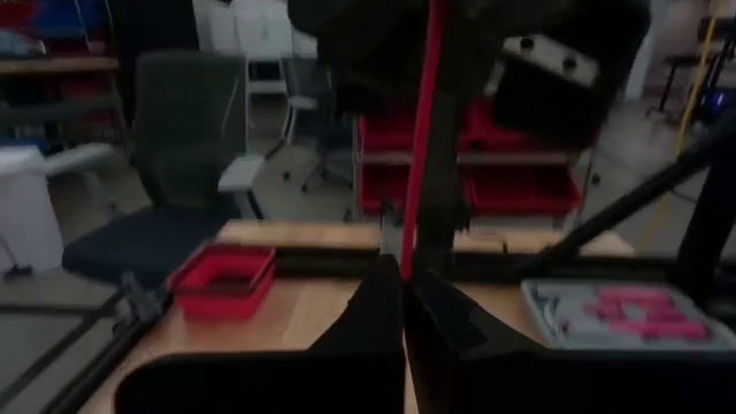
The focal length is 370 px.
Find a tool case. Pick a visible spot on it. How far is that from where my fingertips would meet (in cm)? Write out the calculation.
Where the fingertips would meet: pixel (404, 275), depth ≈ 11.0 cm
Tool case: pixel (621, 311), depth ≈ 46.1 cm
Ahead = object depth - fingertip depth = 46.1 - 11.0 = 35.1 cm
Right of the fingertips ≈ 30.4 cm
Down from the fingertips ≈ 10.7 cm
Straight-line distance = sqrt(ahead^2 + right^2 + down^2) = sqrt(35.1^2 + 30.4^2 + 10.7^2) = 47.7 cm
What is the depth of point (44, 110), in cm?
292.1
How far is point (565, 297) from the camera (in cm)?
48.6
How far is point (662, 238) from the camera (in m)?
2.308
